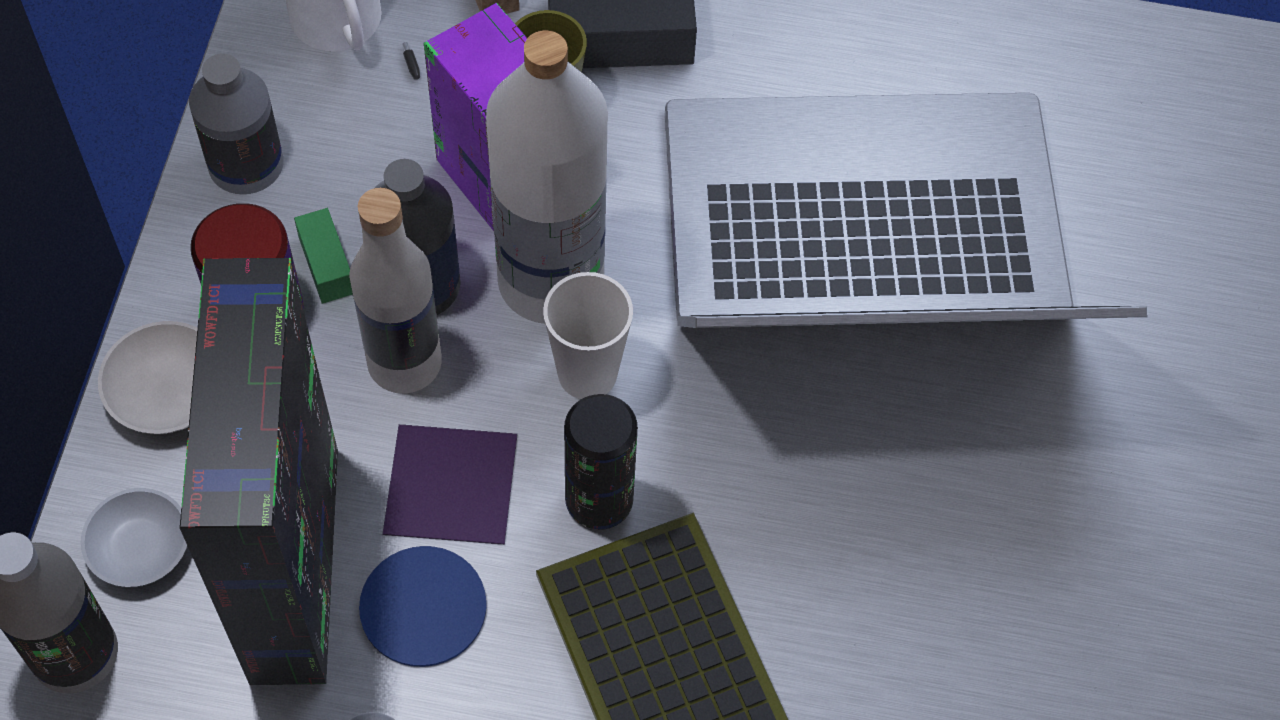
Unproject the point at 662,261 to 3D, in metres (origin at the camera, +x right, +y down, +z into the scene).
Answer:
(0.019, -0.082, 1.654)

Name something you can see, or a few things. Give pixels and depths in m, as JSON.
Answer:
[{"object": "plug", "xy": [411, 61], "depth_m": 1.731}, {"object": "bottle", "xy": [546, 174], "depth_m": 1.429}]

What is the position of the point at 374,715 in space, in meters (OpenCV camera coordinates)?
(-0.189, 0.253, 1.415)

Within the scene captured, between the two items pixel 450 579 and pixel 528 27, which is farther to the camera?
pixel 528 27

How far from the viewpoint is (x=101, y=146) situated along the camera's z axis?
2.721 meters

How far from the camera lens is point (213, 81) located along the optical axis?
5.136ft

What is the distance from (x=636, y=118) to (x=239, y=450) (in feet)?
1.980

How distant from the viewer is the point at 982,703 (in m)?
1.481

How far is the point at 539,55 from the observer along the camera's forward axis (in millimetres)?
1366

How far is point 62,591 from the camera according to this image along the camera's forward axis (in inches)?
53.18

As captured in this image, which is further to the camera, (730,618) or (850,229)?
(850,229)

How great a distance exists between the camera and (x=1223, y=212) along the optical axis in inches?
66.61

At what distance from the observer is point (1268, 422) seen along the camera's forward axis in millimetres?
1598

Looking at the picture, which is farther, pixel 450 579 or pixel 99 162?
pixel 99 162

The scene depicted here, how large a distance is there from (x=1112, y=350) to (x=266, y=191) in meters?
0.714

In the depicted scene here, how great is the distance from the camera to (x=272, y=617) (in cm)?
135.0

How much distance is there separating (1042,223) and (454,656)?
0.610m

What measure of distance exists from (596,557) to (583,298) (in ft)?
0.662
